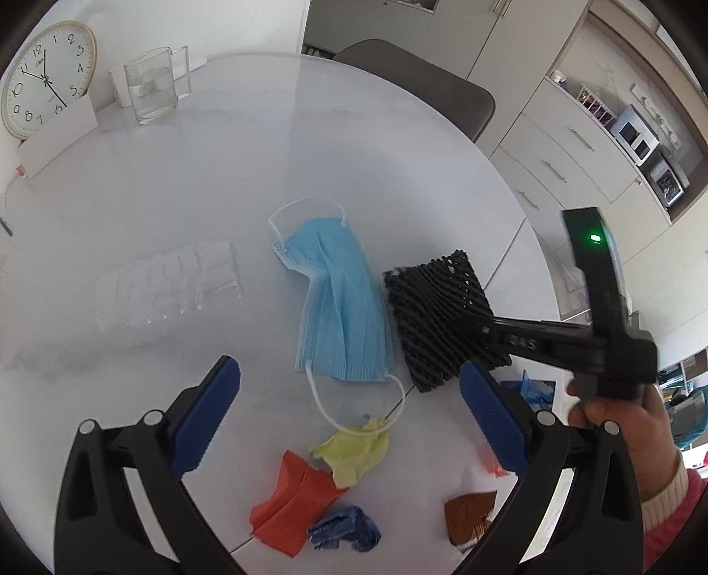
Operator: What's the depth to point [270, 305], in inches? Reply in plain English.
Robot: Looking through the camera, point [270, 305] is about 9.8 inches away.
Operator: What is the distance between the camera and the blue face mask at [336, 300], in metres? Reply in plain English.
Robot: Seen from the camera, the blue face mask at [336, 300] lies at a depth of 0.225 metres.
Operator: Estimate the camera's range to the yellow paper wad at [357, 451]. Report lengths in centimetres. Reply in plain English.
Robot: The yellow paper wad at [357, 451] is at a depth of 18.7 centimetres.
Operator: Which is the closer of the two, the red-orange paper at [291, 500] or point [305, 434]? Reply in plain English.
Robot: Weighing the red-orange paper at [291, 500] against point [305, 434] for camera distance, the nearer is the red-orange paper at [291, 500].
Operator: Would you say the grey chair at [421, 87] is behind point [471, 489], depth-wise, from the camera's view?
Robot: yes
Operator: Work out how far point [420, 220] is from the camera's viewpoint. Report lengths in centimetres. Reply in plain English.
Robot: Point [420, 220] has a depth from the camera of 33.4 centimetres.
